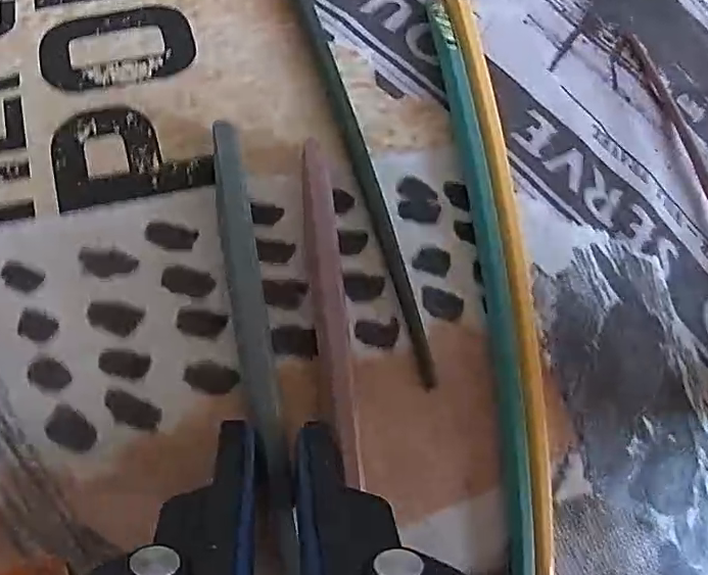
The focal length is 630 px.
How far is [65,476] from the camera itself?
0.11 metres

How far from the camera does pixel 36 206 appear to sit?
12.8 centimetres

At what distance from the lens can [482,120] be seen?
6.41 inches

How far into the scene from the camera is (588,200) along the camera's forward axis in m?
0.17

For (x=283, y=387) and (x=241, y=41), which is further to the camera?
(x=241, y=41)

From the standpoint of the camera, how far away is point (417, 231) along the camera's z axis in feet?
0.50

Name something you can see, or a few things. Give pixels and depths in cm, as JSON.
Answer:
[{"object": "teal chopstick", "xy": [482, 240], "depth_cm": 15.4}, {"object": "yellow chopstick", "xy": [519, 280], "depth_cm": 15.0}, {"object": "dark green chopstick", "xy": [325, 65], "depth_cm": 15.8}, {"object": "pink chopstick", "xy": [333, 280], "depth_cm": 14.1}, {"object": "grey chopstick", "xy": [248, 291], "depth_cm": 13.5}]

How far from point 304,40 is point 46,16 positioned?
71 mm

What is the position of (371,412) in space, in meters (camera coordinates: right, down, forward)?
(0.004, 0.027, 0.135)

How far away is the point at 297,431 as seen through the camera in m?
0.13

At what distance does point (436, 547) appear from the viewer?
0.13 metres

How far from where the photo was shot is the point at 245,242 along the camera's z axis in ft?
0.45

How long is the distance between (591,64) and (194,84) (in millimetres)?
130

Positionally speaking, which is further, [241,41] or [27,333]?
[241,41]

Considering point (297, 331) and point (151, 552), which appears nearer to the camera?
point (151, 552)

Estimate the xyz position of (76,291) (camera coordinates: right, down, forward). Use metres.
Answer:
(-0.059, 0.001, 0.125)

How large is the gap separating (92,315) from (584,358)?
0.12 m

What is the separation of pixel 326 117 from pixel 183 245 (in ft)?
0.17
